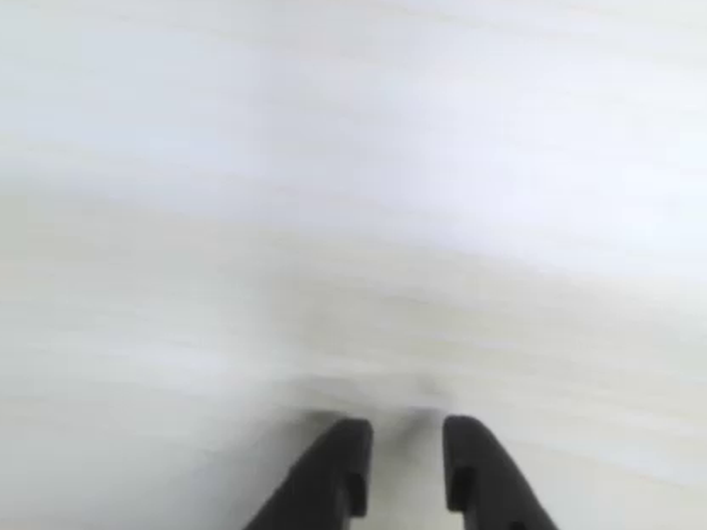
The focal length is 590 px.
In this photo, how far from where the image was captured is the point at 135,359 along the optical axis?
0.12 metres

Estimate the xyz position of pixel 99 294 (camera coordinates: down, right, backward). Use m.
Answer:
(0.006, -0.053, -0.121)

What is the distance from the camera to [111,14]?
11.9 centimetres

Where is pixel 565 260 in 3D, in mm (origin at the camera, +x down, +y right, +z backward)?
(-1, 45, -127)

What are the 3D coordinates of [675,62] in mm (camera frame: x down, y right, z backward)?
(-43, 68, -127)

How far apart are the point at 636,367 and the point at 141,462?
0.11 meters

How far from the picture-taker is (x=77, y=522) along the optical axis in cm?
12.2

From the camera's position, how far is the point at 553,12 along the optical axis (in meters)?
0.12

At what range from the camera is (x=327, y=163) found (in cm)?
12.3

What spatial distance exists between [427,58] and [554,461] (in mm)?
89

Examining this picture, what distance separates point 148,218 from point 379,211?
48 millimetres

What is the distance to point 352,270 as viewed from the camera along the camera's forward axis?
4.88 inches

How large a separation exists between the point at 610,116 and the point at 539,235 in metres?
0.03

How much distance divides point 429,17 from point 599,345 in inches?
3.07

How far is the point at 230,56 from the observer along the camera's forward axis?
0.12 meters

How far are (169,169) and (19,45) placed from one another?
39 millimetres

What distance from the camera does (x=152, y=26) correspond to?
4.71 inches

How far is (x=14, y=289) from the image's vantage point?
0.12 meters
